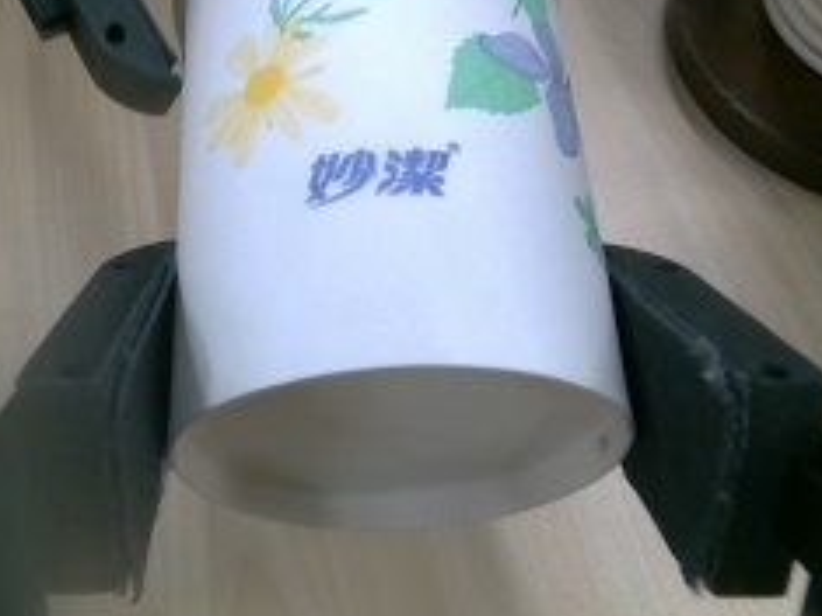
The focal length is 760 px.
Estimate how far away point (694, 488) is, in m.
0.07
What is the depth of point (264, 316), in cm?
7.1
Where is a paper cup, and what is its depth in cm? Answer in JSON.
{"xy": [404, 400], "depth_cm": 7.1}
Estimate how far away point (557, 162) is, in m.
0.08
